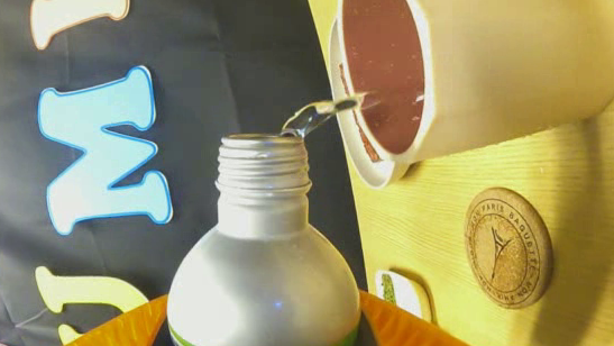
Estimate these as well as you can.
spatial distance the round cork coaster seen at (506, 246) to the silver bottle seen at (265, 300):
19.1cm
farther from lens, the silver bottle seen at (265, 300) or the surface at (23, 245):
the surface at (23, 245)
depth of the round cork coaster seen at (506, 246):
21.8cm
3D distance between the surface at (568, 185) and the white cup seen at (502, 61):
10.9cm
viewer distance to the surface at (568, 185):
15.5cm
